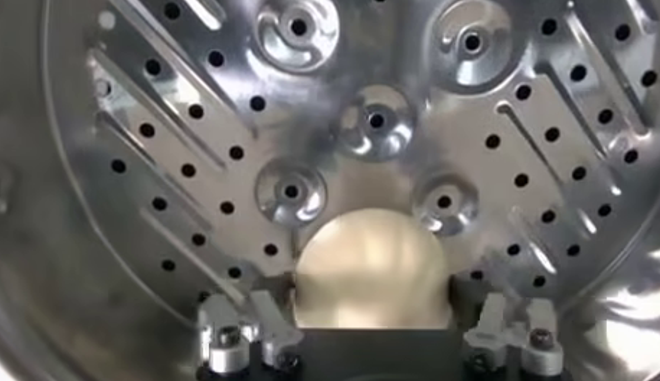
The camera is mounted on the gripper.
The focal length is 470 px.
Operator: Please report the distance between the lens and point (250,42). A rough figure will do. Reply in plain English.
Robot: The picture puts point (250,42) at a depth of 20 centimeters.
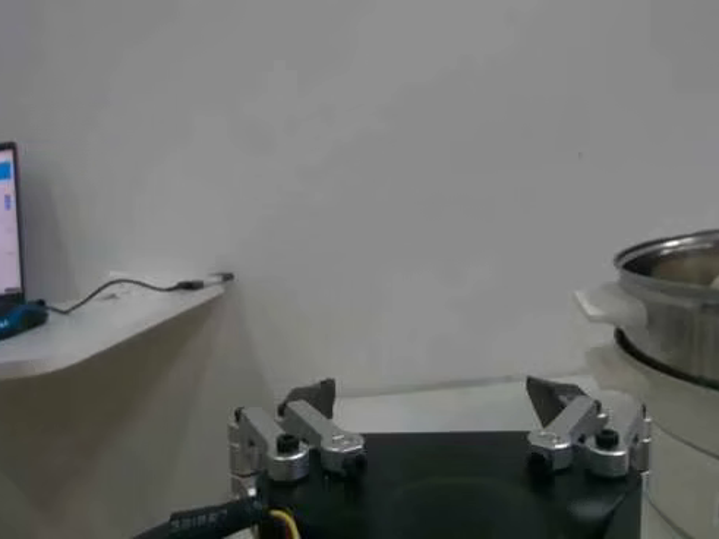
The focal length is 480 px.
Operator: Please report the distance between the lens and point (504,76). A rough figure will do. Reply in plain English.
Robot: The picture puts point (504,76) at a depth of 65 centimeters.
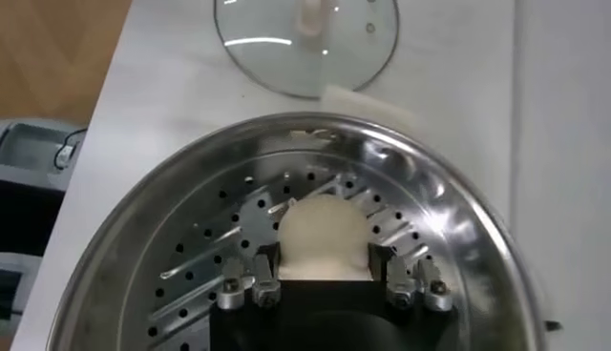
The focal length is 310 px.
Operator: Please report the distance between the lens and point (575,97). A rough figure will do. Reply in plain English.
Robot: The picture puts point (575,97) at a depth of 50 centimeters.
